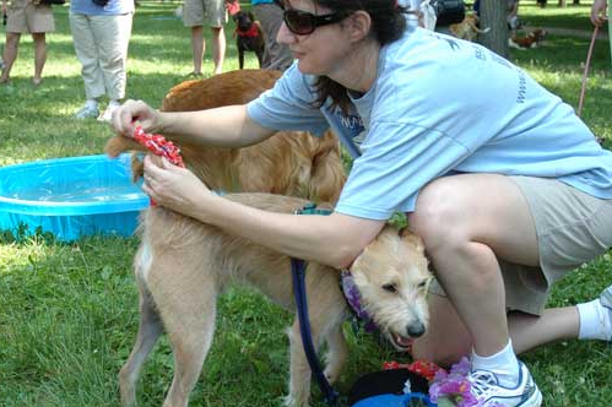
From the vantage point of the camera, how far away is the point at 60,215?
17.2 ft

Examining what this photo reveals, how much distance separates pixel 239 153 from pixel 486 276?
73.9 inches

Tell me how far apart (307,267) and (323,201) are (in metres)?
1.54

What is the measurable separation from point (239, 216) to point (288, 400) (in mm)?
891

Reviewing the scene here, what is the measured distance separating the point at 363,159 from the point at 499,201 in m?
0.57

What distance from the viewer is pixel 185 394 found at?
296 centimetres

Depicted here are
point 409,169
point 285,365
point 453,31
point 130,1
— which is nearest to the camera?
point 409,169

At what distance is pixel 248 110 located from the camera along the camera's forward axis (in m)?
3.60

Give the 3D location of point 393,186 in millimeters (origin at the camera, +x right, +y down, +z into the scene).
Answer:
(309, -58, 2849)

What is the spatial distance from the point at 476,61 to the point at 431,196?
1.73 feet

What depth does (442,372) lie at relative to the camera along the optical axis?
340cm

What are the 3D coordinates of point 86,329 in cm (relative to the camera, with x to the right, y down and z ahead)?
(-111, 63, 396)

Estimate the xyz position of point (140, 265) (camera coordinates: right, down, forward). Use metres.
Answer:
(-0.65, 0.24, 3.09)

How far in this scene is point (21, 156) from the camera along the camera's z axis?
25.6 feet

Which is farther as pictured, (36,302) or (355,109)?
(36,302)

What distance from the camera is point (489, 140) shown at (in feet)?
10.1

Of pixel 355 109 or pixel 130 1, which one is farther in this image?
pixel 130 1

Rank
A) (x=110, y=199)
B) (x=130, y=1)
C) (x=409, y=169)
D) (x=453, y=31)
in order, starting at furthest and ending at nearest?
(x=453, y=31), (x=130, y=1), (x=110, y=199), (x=409, y=169)

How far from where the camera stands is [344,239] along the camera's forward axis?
9.28 ft

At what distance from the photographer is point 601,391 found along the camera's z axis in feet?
11.1

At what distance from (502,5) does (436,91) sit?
1182cm

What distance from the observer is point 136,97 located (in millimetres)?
11288

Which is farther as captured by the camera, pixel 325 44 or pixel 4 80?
pixel 4 80
